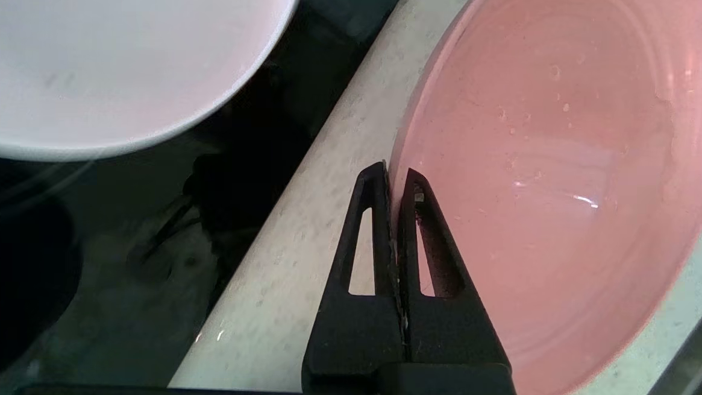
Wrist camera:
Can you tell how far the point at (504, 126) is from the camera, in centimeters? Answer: 17.8 cm
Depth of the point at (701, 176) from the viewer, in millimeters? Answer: 198 mm
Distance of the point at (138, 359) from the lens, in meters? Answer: 0.181 m
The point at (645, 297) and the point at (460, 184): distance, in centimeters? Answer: 12.8 cm
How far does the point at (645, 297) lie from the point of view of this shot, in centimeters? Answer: 20.6 cm
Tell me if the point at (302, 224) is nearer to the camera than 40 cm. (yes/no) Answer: yes
